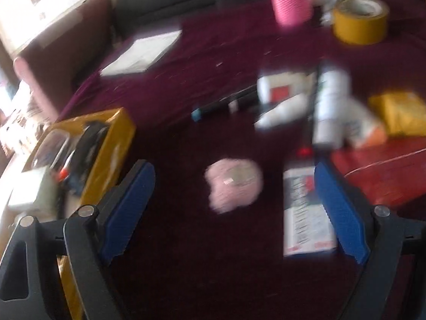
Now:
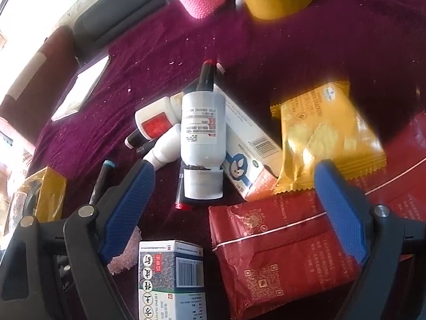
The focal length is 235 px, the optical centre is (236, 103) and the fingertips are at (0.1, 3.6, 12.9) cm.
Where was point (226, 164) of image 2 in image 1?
[342, 126]
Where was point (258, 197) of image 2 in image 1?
[370, 146]
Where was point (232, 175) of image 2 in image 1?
[347, 133]
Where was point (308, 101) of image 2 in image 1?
[400, 96]
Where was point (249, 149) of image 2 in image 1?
[363, 118]
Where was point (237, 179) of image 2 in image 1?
[352, 135]
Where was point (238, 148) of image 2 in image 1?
[355, 116]
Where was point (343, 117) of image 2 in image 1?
[421, 108]
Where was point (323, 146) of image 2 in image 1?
[413, 119]
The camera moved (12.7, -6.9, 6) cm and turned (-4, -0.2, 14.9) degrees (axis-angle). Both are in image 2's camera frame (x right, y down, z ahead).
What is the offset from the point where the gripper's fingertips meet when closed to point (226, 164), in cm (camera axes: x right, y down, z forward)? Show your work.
Same point in image 1: (342, 126)
Lens distortion: too large to triangulate
Estimated depth ≈ 17.5 cm
Right of the camera ≈ -0.8 cm
Down from the camera ≈ 4.7 cm
Offset = (right, down, depth) - fingertips = (-0.8, 4.7, 17.5) - (0.1, 3.6, 12.9) = (-0.9, 1.1, 4.6) cm
Would closing now pinch that exact spot? no
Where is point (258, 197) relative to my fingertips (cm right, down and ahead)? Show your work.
Same point in image 1: (370, 146)
Lens distortion: too large to triangulate
Estimated depth ≈ 14.5 cm
Right of the camera ≈ 1.5 cm
Down from the camera ≈ 6.2 cm
Offset = (right, down, depth) - fingertips = (1.5, 6.2, 14.5) - (0.1, 3.6, 12.9) = (1.4, 2.6, 1.6) cm
Would closing now pinch that exact spot? no
